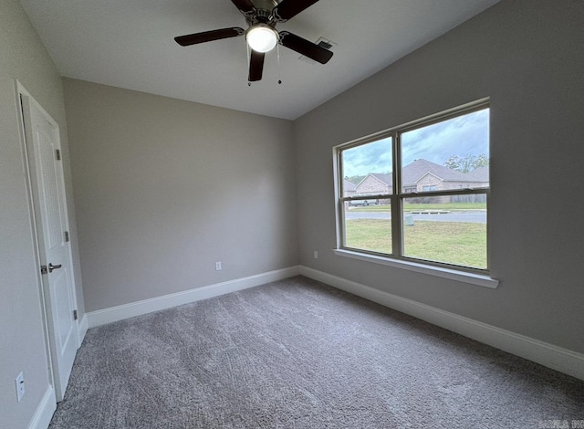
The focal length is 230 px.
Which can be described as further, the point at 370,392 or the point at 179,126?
the point at 179,126

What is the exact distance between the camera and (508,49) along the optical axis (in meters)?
1.78

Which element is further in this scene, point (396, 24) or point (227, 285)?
point (227, 285)

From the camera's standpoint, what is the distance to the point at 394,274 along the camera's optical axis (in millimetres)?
2707

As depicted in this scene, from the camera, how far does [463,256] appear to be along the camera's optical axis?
7.27ft

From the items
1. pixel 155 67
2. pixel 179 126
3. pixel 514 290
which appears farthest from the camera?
pixel 179 126

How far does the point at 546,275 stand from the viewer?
169cm

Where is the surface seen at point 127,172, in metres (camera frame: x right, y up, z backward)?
(-1.99, 0.51, -2.80)

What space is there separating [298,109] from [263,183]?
4.25 feet

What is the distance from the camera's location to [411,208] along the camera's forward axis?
2621 mm

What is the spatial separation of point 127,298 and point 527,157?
4.17 metres

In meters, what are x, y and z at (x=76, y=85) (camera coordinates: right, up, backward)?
(-2.36, 1.41, -2.53)

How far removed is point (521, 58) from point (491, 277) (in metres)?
1.71

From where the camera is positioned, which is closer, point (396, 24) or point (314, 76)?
point (396, 24)

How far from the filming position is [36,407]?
4.41ft

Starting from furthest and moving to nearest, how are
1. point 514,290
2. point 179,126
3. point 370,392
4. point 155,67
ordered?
point 179,126
point 155,67
point 514,290
point 370,392

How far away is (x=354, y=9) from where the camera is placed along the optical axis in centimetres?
181

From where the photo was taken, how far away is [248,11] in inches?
57.1

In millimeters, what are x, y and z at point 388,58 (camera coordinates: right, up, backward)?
(1020, 1649, -2455)

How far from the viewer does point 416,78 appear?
2348mm

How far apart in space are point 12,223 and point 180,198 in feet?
6.08

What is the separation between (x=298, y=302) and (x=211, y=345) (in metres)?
1.20

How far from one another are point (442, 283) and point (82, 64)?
415cm
